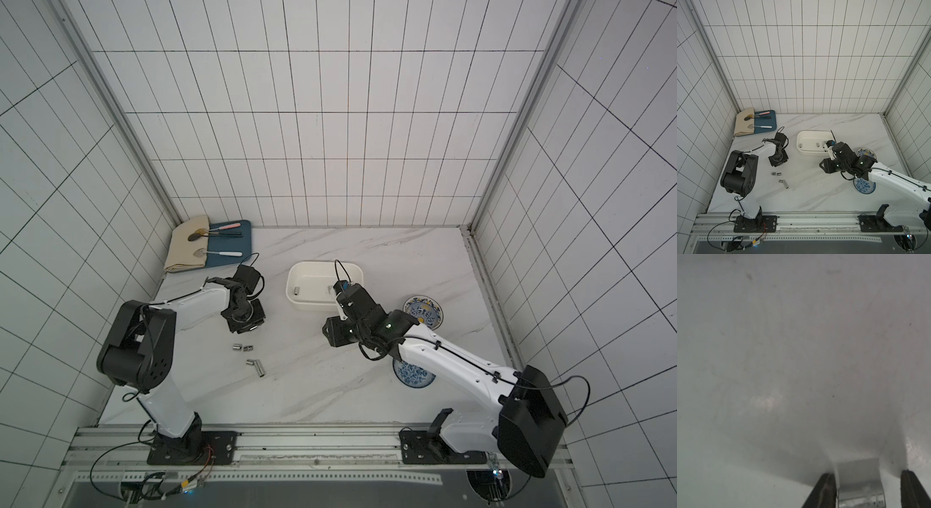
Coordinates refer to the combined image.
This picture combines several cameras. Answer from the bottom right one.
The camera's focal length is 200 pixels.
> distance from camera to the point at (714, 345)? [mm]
Approximately 82mm.
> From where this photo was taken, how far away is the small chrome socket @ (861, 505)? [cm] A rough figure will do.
Approximately 9cm.
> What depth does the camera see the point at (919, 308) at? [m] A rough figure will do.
Approximately 0.06m.
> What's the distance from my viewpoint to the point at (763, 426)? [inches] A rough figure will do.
Approximately 4in.
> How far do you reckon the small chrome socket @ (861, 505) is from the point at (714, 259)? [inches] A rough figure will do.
Approximately 4in.
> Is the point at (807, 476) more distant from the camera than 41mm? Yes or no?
Yes.
